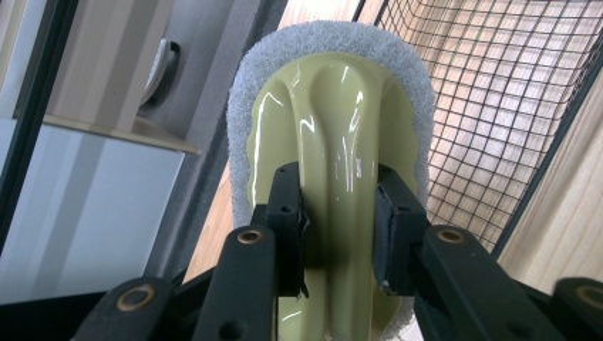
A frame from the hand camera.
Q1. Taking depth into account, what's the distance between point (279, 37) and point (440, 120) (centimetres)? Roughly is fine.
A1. It's about 23 cm.

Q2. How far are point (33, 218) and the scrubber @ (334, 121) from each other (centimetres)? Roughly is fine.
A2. About 136 cm apart.

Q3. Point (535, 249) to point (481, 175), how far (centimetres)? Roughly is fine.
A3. 7 cm

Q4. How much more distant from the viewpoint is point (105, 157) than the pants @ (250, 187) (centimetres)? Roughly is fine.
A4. I'd need a view that shows the pants, and this one doesn't.

